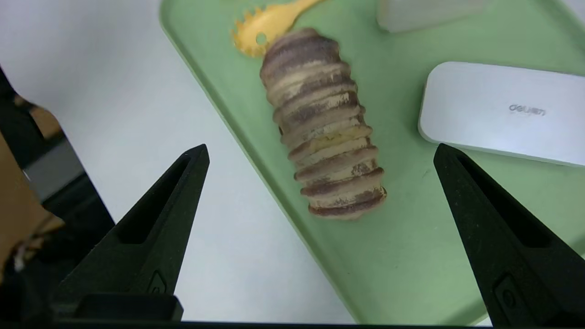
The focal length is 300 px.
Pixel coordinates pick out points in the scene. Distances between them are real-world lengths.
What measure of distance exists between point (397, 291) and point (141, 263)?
22.3cm

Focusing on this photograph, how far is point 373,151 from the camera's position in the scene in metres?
0.219

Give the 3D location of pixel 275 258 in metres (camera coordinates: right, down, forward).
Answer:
(-0.017, 0.078, 0.256)

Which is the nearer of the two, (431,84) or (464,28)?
(431,84)

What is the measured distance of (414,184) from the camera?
0.819 ft

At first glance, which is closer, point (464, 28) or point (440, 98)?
point (440, 98)

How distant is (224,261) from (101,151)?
15.9cm

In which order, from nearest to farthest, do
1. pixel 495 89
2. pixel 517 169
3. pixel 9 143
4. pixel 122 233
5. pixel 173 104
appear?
pixel 122 233
pixel 495 89
pixel 517 169
pixel 173 104
pixel 9 143

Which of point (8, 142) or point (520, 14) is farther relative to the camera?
point (8, 142)

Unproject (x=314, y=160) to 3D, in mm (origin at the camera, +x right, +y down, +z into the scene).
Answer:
(14, -6, 219)

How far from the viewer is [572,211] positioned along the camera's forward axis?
0.233 meters

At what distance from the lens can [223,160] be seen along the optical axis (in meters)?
0.270

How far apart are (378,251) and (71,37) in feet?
1.186

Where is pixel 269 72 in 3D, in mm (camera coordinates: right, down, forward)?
(-20, -75, 235)

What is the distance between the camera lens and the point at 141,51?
28.9 cm

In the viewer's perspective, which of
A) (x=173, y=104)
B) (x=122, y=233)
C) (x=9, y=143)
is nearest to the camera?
(x=122, y=233)

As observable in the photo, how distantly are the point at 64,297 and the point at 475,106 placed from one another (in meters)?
0.248

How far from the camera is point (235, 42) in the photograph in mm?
274

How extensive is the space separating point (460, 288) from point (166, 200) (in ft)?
0.787

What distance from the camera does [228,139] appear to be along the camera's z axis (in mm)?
272

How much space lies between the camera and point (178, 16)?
0.287 metres

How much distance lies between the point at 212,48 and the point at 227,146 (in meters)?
0.095

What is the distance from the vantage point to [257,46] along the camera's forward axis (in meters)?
0.266
